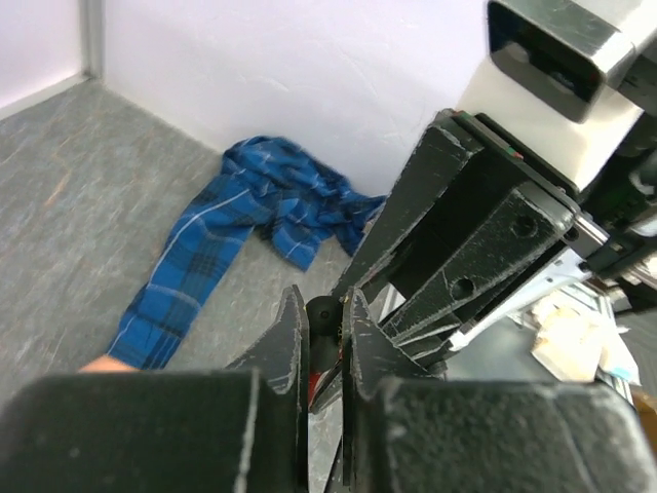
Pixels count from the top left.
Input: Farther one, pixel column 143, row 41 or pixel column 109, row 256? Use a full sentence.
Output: Of pixel column 143, row 41 and pixel column 109, row 256, the one sitting further away is pixel column 143, row 41.
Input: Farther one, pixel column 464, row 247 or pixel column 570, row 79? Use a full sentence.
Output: Of pixel column 464, row 247 and pixel column 570, row 79, the one sitting further away is pixel column 464, row 247.
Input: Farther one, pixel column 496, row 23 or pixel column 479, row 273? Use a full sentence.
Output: Of pixel column 496, row 23 and pixel column 479, row 273, the one sitting further away is pixel column 479, row 273.
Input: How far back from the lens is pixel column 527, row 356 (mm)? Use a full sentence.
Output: The camera sees pixel column 527, row 356 at a depth of 805mm.
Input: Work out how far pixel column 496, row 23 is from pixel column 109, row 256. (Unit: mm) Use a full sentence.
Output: The 3D distance between pixel column 496, row 23 and pixel column 109, row 256 comes to 597mm.
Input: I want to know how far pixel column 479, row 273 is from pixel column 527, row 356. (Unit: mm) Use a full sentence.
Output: Pixel column 479, row 273 and pixel column 527, row 356 sit about 767mm from each other.
